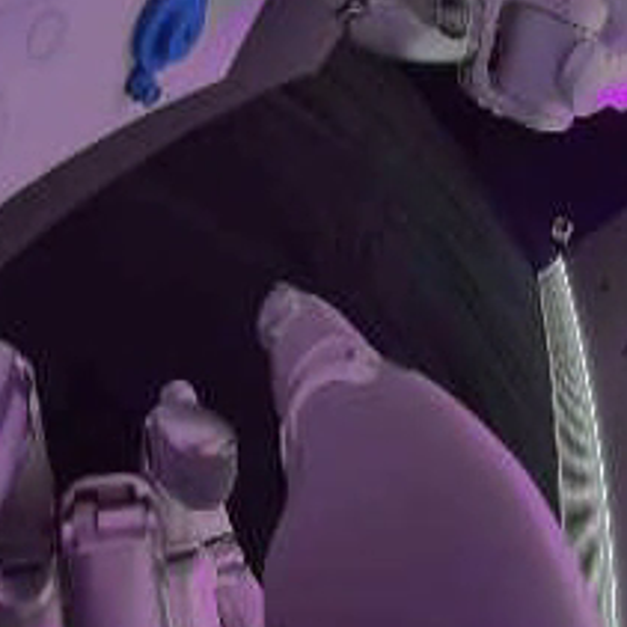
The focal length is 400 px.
1. distance camera the spot at pixel (4, 102)
I need it in m. No need to be exact.
roughly 0.16 metres
2. How far is the spot at pixel (4, 102) from the spot at pixel (81, 108) in m? No need to be exact.
roughly 0.07 metres
3. Depth estimate for the spot at pixel (40, 96), please. I need it in m. No need to be exact.
roughly 0.19 metres
